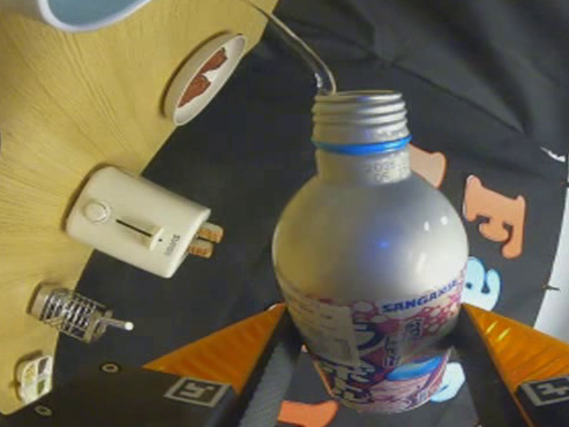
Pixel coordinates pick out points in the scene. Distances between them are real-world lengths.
How far from the spot at 187,21 is the spot at 357,70? The estimated distance from the spot at 187,21 to the spot at 357,70 is 59.9 cm.
please estimate depth for the spot at 264,70 The spot at 264,70 sits 88.5 cm from the camera.
Could you work out the distance between the spot at 264,70 and the spot at 115,222? distance from the spot at 264,70 to the spot at 115,222 is roughly 62.1 cm
The spot at 357,70 is how far from the camera? The camera's distance to the spot at 357,70 comes out to 89.9 cm.
How far into the scene is the spot at 187,21, counting from the camera? Measured from the camera, the spot at 187,21 is 41.2 cm away.
